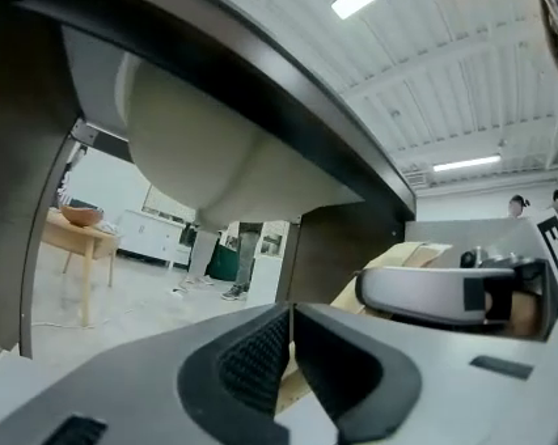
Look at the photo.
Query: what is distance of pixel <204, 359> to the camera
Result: 0.057 meters.
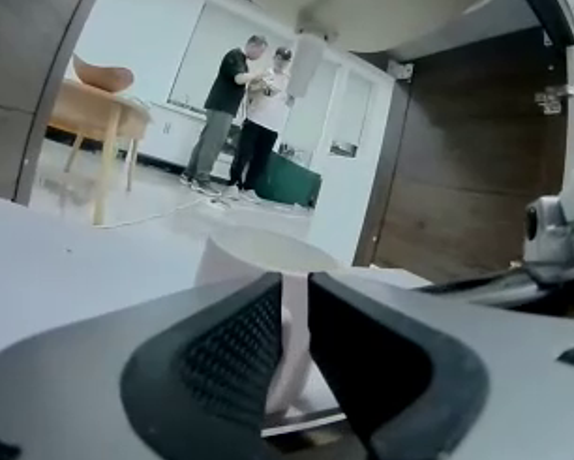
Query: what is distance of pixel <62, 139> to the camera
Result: 2.448 meters.
